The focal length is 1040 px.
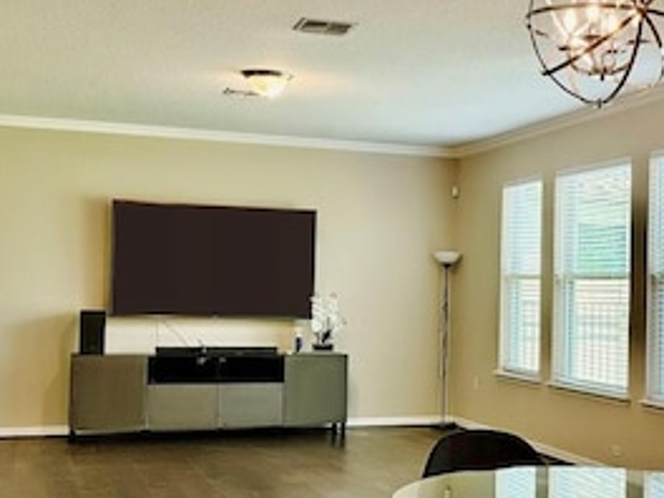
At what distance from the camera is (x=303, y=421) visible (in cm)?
873

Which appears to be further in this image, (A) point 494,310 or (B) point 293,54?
(A) point 494,310

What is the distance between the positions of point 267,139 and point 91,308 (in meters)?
2.05

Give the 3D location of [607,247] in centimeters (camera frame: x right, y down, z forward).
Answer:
(191, -1, 703)

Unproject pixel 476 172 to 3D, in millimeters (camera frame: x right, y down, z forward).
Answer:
(1299, -683, 9244)

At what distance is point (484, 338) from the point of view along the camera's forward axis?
8.91m

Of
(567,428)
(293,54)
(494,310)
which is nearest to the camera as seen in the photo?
(293,54)

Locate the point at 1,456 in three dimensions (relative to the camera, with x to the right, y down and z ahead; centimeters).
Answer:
(-235, 151, 779)

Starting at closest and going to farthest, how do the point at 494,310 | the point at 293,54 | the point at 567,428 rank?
the point at 293,54 → the point at 567,428 → the point at 494,310

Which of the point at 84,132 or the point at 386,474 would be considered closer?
the point at 386,474

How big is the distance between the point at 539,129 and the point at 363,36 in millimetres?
2845

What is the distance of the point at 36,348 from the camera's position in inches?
347

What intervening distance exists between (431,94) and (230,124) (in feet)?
7.57

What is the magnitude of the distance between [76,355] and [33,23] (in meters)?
3.50

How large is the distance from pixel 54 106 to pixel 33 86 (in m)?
0.81

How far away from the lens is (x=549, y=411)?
7.67 meters

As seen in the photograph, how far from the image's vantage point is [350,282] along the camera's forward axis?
31.0 feet

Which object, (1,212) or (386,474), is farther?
(1,212)

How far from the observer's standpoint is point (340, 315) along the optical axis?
9387 mm

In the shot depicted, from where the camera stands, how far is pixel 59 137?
8941mm

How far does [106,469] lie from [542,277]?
345 cm

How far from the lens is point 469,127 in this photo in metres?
8.27

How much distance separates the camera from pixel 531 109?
7.37m
